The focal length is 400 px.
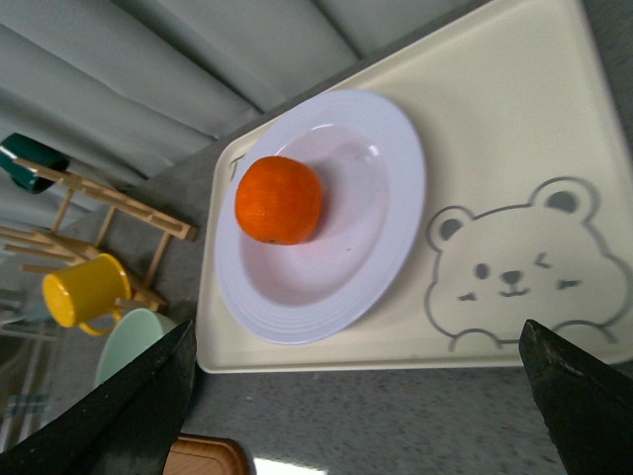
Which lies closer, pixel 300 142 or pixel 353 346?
pixel 353 346

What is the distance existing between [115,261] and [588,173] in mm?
492

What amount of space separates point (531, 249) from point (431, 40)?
8.01 inches

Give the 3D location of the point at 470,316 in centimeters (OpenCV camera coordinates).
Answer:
(9.9, 4.8, 25.3)

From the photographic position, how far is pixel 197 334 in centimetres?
41.8

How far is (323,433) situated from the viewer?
0.984ft

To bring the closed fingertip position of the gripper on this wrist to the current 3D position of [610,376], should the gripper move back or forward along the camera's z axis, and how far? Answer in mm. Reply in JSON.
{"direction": "back", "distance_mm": 22}

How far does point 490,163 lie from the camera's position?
276 millimetres

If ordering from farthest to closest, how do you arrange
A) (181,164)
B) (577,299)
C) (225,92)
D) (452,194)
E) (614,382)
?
(181,164)
(225,92)
(452,194)
(577,299)
(614,382)

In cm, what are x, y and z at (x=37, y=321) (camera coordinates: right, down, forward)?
(-55.3, 15.6, 77.0)

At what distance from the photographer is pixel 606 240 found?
21.8 cm

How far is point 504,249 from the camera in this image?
0.251m

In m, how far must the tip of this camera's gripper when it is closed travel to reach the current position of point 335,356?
0.220

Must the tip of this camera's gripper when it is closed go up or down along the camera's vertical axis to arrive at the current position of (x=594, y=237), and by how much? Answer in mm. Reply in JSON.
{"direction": "up", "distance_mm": 25}

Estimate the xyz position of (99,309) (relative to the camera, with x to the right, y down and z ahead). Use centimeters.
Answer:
(-25.9, 8.0, 46.5)

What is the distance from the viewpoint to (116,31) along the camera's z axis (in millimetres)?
362

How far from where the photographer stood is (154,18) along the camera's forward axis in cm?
37.5

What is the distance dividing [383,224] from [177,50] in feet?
0.948

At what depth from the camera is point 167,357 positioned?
0.083 m

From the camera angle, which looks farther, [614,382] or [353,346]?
[353,346]

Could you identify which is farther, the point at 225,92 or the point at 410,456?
the point at 225,92

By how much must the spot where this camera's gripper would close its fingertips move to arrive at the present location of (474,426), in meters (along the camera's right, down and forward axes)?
(0.087, 0.088, 0.135)

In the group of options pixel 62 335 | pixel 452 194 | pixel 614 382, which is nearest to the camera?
pixel 614 382

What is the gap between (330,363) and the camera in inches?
12.12

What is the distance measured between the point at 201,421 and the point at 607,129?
16.25 inches

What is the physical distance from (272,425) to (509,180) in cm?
26.9

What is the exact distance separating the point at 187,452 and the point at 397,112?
1.181 feet
